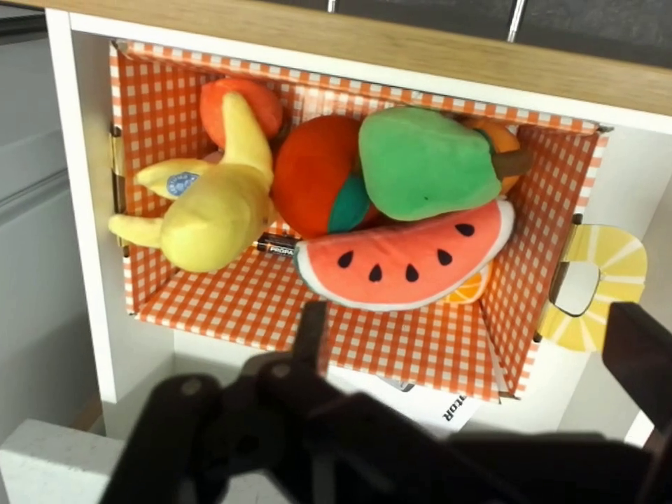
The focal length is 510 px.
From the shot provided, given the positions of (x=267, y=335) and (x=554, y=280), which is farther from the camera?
(x=267, y=335)

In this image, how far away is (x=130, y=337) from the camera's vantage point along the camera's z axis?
1.510 feet

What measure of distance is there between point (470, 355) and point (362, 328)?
80 mm

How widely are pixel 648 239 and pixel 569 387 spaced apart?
161 mm

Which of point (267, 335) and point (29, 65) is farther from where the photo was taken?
point (29, 65)

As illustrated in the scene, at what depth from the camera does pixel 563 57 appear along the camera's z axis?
9.26 inches

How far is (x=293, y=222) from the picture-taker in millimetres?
348

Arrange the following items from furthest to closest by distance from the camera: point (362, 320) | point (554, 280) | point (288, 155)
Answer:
point (362, 320) → point (288, 155) → point (554, 280)

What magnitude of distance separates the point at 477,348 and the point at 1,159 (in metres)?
0.395

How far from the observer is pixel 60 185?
0.485m

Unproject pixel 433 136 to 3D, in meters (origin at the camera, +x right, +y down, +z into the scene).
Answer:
(0.055, -0.065, 0.287)

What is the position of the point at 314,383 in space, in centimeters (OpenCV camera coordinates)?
(-0.5, 2.8, 11.2)

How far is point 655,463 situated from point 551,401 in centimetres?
44.1

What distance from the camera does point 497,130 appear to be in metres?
0.296

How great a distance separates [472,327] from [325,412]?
0.311 metres

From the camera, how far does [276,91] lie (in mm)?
374

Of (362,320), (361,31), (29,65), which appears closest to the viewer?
(361,31)

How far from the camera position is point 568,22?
0.900 metres

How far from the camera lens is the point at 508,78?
0.246 metres

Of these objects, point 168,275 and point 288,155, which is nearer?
point 288,155

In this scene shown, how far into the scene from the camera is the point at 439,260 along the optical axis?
0.316 m

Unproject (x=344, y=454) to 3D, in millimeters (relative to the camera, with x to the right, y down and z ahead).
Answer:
(2, 34, 87)

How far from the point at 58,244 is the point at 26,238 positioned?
0.137 feet
